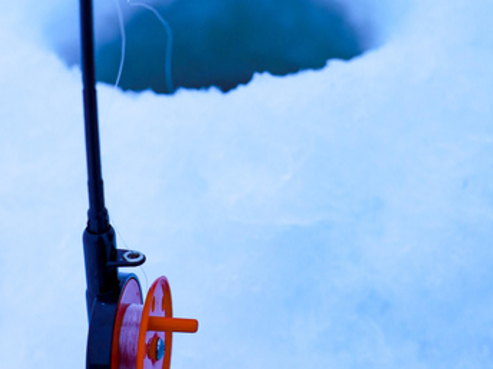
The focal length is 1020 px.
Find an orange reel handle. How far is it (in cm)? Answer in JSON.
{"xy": [172, 325], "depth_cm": 42.5}
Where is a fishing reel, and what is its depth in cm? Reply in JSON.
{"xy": [132, 349], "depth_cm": 42.6}
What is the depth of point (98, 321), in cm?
42.6
